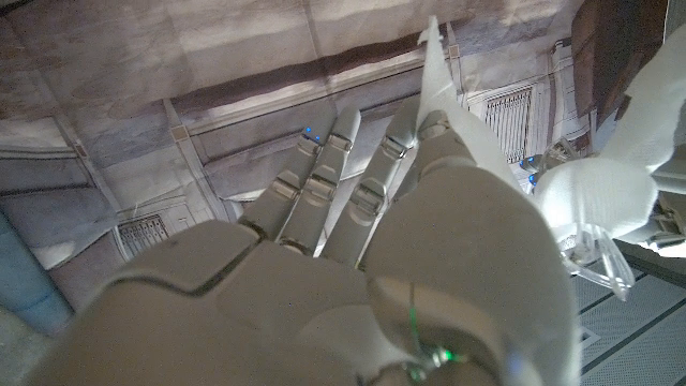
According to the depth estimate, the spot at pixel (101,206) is 19 in from the camera.
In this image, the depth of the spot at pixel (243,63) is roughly 18 in.
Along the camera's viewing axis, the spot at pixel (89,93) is 16 in out.
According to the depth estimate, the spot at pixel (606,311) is 54 in from the camera.
